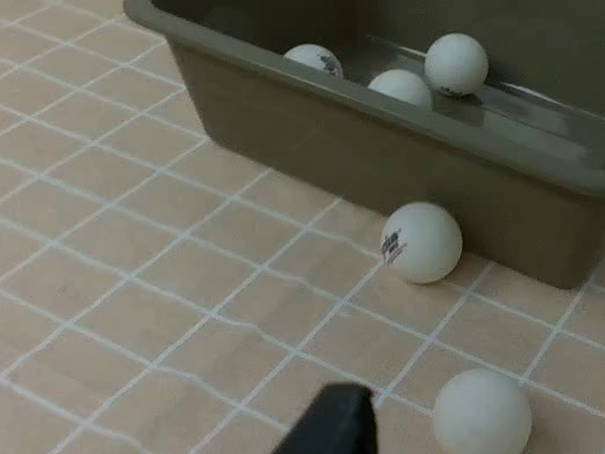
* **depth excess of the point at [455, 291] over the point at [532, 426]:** 7.0 centimetres
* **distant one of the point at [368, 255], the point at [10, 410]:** the point at [368, 255]
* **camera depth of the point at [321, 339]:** 49.3 centimetres
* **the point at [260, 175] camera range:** 59.8 centimetres
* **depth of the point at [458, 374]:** 43.0 centimetres
